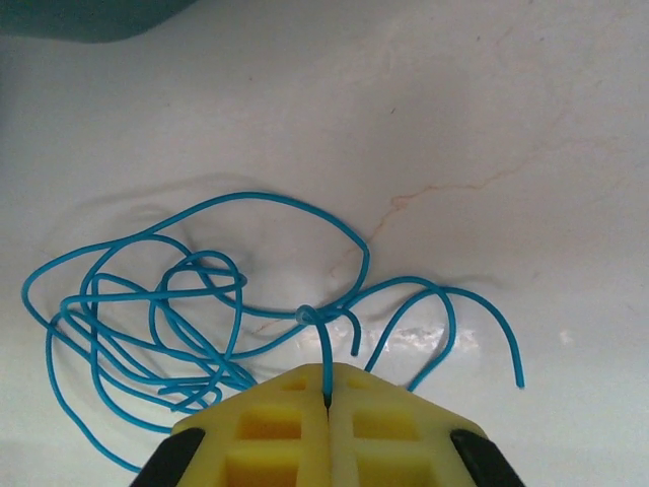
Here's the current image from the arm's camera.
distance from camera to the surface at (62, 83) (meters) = 0.119
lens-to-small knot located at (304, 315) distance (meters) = 0.122
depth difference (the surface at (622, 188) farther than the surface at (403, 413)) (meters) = 0.026
